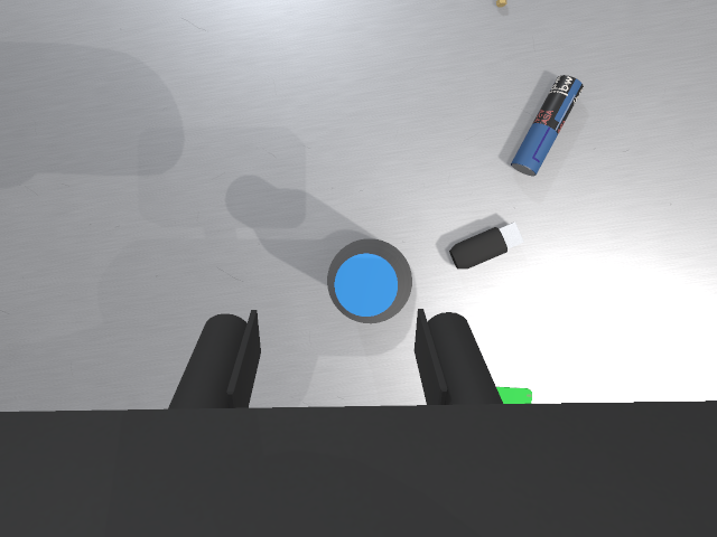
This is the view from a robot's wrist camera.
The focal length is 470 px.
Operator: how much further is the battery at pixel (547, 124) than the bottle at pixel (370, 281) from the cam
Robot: around 3.3 in
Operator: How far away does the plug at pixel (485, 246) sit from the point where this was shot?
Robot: around 12.3 in
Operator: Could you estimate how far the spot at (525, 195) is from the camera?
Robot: around 12.9 in
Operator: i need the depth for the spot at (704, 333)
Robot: around 12.7 in
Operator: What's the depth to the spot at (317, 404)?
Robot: around 13.4 in
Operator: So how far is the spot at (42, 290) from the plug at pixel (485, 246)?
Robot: around 12.8 in
